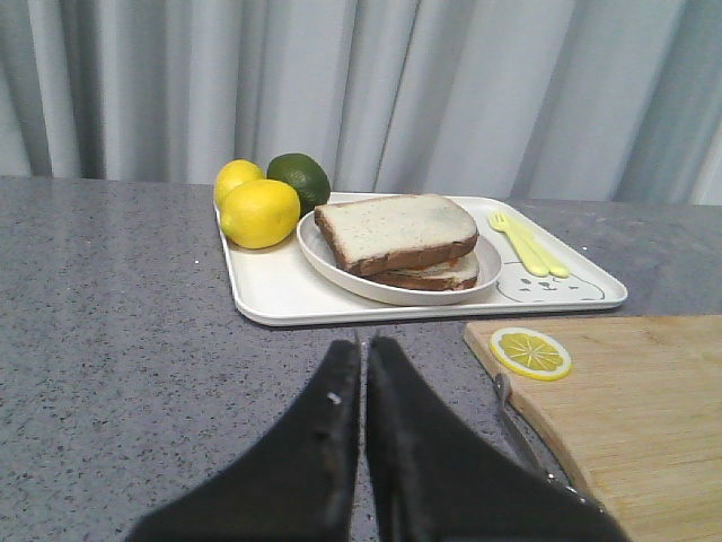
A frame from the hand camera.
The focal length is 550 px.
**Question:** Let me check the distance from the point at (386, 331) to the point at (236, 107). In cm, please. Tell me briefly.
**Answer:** Approximately 36.6cm.

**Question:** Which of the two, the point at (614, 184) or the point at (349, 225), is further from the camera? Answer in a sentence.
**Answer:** The point at (614, 184) sits farther back.

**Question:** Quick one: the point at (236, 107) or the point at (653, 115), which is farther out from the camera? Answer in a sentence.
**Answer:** The point at (653, 115) lies farther out.

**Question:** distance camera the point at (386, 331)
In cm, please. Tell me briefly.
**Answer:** Around 44.0cm.

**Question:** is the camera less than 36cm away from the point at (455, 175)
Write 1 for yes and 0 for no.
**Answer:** 0

